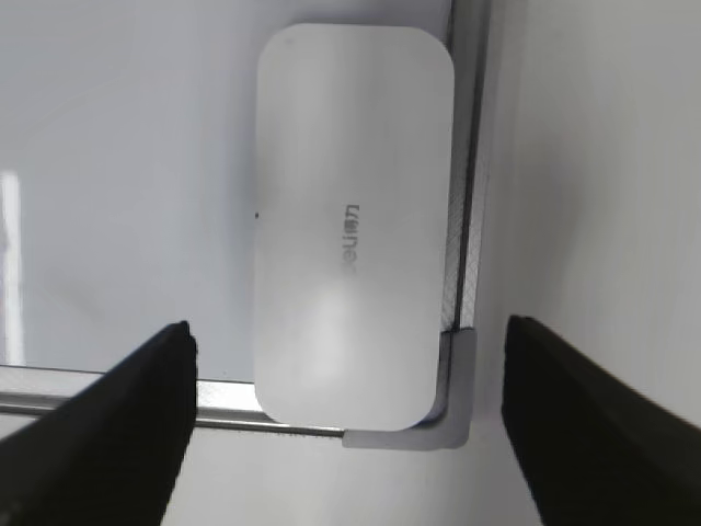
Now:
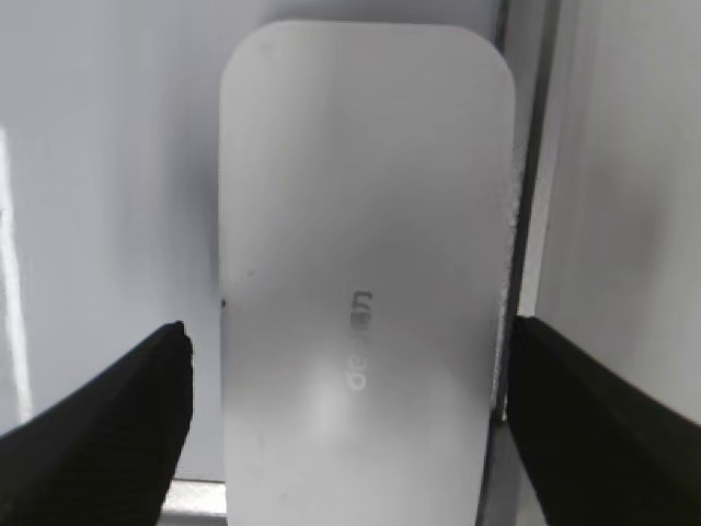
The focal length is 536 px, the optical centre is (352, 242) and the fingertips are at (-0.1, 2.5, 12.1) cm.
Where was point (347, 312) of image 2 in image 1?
[342, 220]
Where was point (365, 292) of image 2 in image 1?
[354, 205]
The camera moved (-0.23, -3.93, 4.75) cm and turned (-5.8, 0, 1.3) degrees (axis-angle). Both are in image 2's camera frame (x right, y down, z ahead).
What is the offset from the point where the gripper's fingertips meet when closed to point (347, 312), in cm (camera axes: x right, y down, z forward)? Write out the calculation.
In image 1: (342, 220)
Lens distortion: small
Corrected for the turn = (342, 220) rotated by (5.8, 0, -1.3) degrees = (341, 165)
Shift in y = 165 - 312 = -147 px
Pixels from centre = 165 - 242 = -77 px
Depth = (focal length * move down - pixels from centre * move ahead) / shift = (536 * (-3.93) - (-77) * 4.75) / (-147) = (-2106.48 - (-365.75)) / (-147) = -1740.73 / (-147) = 11.8 cm
Right of the camera = (x - centre x) * depth / focal length = (347 - 352) * 11.8 / 536 = -0.1 cm
Down from the camera = (y - centre y) * depth / focal length = (312 - 242) * 11.8 / 536 = 1.5 cm
Offset = (right, down, depth) - fingertips = (-0.1, 1.5, 11.8) - (-0.1, 2.5, 12.1) = (0.0, -1.0, -0.3) cm
Would the fingertips close on that exact spot? maybe
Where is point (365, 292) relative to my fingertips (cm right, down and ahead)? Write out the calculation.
In image 1: (354, 205)
Lens distortion: small
Corrected for the turn = (354, 205) rotated by (5.8, 0, -1.3) degrees = (353, 150)
Shift in y = 150 - 292 = -142 px
Pixels from centre = 150 - 242 = -92 px
Depth = (focal length * move down - pixels from centre * move ahead) / shift = (536 * (-3.93) - (-92) * 4.75) / (-142) = (-2106.48 - (-437)) / (-142) = -1669.48 / (-142) = 11.8 cm
Right of the camera = (x - centre x) * depth / focal length = (365 - 352) * 11.8 / 536 = 0.3 cm
Down from the camera = (y - centre y) * depth / focal length = (292 - 242) * 11.8 / 536 = 1.1 cm
Offset = (right, down, depth) - fingertips = (0.3, 1.1, 11.8) - (-0.1, 2.5, 12.1) = (0.4, -1.4, -0.3) cm
Would the fingertips close on that exact spot? maybe
